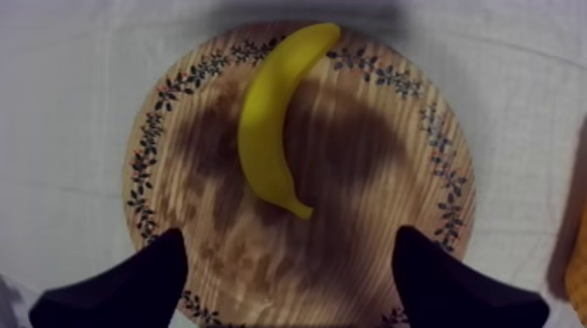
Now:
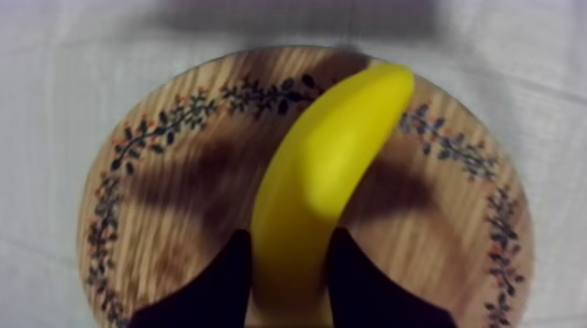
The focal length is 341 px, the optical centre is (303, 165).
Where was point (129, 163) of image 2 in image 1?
[168, 103]
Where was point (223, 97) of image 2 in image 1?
[232, 53]
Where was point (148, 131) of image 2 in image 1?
[183, 80]
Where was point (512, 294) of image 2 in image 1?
[458, 194]
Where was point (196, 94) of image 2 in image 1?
[214, 53]
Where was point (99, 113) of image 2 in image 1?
[145, 74]
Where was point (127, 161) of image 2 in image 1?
[167, 102]
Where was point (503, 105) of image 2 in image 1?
[427, 47]
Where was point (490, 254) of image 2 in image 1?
[431, 158]
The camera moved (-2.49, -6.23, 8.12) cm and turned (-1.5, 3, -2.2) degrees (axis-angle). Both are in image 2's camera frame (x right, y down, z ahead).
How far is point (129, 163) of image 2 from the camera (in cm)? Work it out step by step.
In image 1: (168, 103)
Lens distortion: too large to triangulate
Depth ~ 17.7 cm
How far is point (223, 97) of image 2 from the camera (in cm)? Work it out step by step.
In image 1: (232, 53)
Lens distortion: too large to triangulate
Depth ~ 16.6 cm
